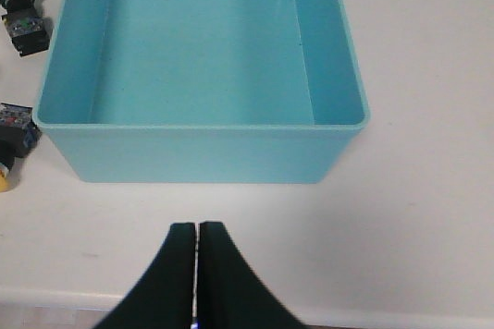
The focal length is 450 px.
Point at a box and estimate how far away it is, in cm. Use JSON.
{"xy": [203, 63], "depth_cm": 47.9}
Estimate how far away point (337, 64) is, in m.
0.383
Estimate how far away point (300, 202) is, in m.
0.398
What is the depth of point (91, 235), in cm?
38.5
